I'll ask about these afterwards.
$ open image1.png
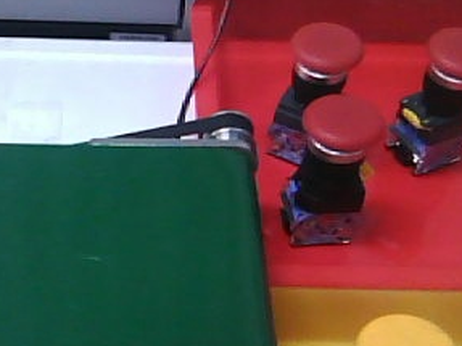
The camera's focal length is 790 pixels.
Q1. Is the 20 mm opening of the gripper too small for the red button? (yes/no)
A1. yes

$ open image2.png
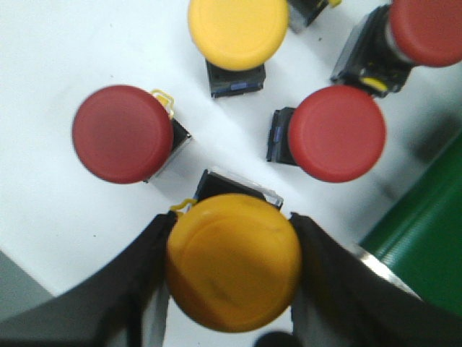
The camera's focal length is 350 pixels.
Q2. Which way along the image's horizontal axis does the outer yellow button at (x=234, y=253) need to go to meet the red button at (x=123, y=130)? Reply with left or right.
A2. left

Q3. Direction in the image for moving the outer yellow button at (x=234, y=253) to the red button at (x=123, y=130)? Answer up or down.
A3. up

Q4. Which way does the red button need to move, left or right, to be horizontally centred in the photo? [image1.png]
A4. left

